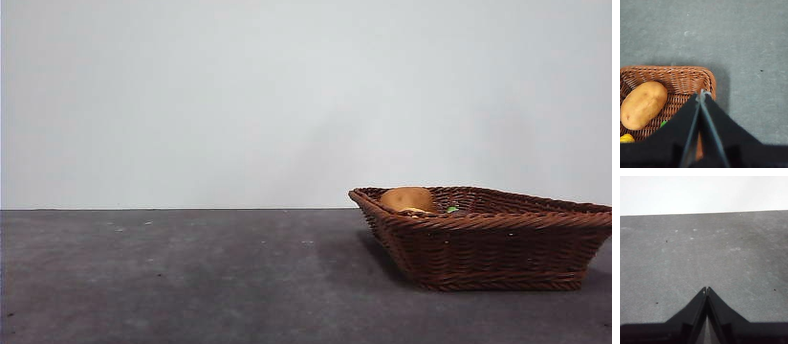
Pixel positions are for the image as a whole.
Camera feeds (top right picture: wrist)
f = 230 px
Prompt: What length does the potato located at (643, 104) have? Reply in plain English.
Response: Taking its longest dimension, the potato located at (643, 104) measures about 9.2 centimetres.

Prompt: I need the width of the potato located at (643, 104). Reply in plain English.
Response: The real-world width of the potato located at (643, 104) is close to 6.1 centimetres.

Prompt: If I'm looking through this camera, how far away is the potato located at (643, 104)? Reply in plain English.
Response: From the lens, the potato located at (643, 104) is about 38.8 centimetres away.

